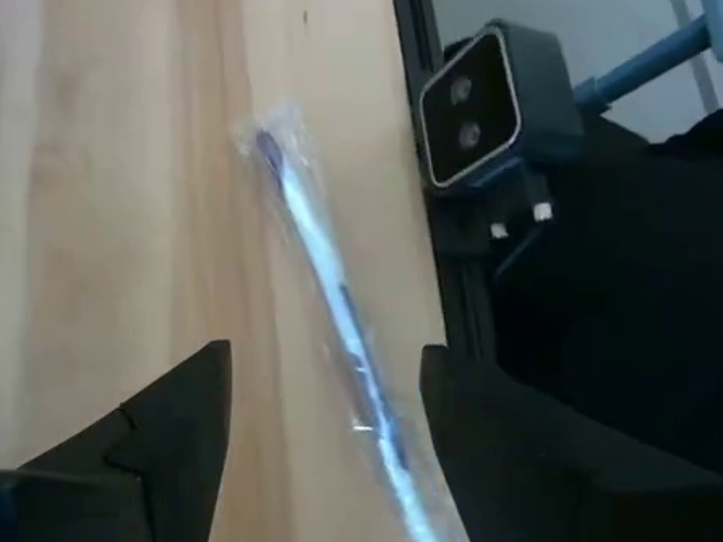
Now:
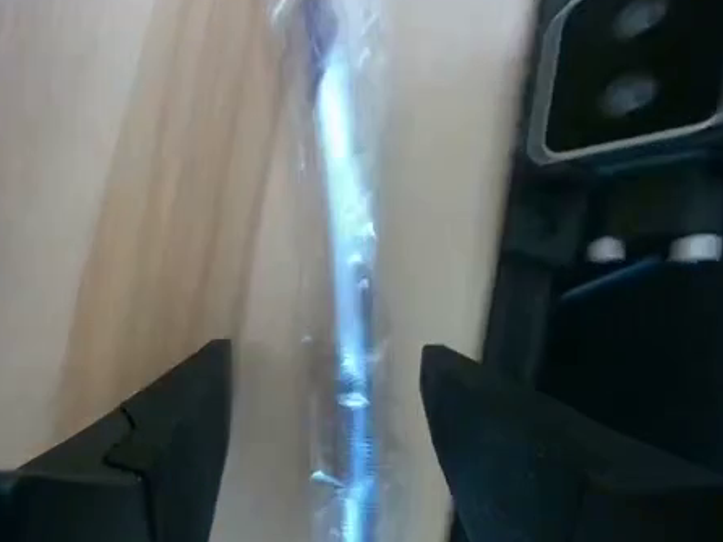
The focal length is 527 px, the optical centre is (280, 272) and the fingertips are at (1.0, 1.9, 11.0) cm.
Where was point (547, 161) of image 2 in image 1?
[439, 188]
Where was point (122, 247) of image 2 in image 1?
[190, 311]
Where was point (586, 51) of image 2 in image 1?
[440, 115]
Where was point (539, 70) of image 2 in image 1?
[418, 134]
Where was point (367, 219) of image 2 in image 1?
[334, 256]
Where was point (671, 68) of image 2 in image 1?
[485, 114]
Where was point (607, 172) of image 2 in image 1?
[478, 186]
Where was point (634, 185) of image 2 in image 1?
[497, 189]
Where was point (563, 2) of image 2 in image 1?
[419, 91]
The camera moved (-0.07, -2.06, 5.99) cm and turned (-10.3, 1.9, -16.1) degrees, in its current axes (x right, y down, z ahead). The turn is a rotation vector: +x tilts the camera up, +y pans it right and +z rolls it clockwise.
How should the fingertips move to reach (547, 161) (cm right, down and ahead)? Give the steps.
Match in image 1: (439, 188)
Lens distortion: small
With the camera's turn undone = (439, 188) rotated by (10.3, -1.9, 16.1) degrees = (457, 137)
Disparity in x = 457 − 547 = -90 px
Pixels from centre = 457 − 280 = 177 px
Depth = (focal length × move right − pixels from centre × move ahead) ÷ disparity = (527 × (-0.07) − 177 × 5.99) ÷ (-90) = (-36.89 − 1060.23) ÷ (-90) = -1097.12 ÷ (-90) = 12.2 cm
Right of the camera = (x − centre x) × depth ÷ focal length = (547 − 280) × 12.2 ÷ 527 = 6.2 cm
Down from the camera = (y − centre y) × depth ÷ focal length = (161 − 272) × 12.2 ÷ 527 = -2.6 cm
Offset = (right, down, depth) − fingertips = (6.2, -2.6, 12.2) − (1.0, 1.9, 11.0) = (5.2, -4.5, 1.2) cm
Between the fingers? no
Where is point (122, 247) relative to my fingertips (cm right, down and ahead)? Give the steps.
Match in image 1: (190, 311)
Lens distortion: small
With the camera's turn undone = (190, 311) rotated by (10.3, -1.9, 16.1) degrees = (177, 188)
Disparity in y = 188 − 247 = -59 px
Pixels from centre = 188 − 272 = -84 px
Depth = (focal length × move down − pixels from centre × move ahead) ÷ disparity = (527 × (-2.06) − (-84) × 5.99) ÷ (-59) = (-1085.62 − (-503.16)) ÷ (-59) = -582.46 ÷ (-59) = 9.9 cm
Right of the camera = (x − centre x) × depth ÷ focal length = (122 − 280) × 9.9 ÷ 527 = -3.0 cm
Down from the camera = (y − centre y) × depth ÷ focal length = (247 − 272) × 9.9 ÷ 527 = -0.5 cm
Offset = (right, down, depth) − fingertips = (-3.0, -0.5, 9.9) − (1.0, 1.9, 11.0) = (-4.0, -2.4, -1.1) cm
Between the fingers? no
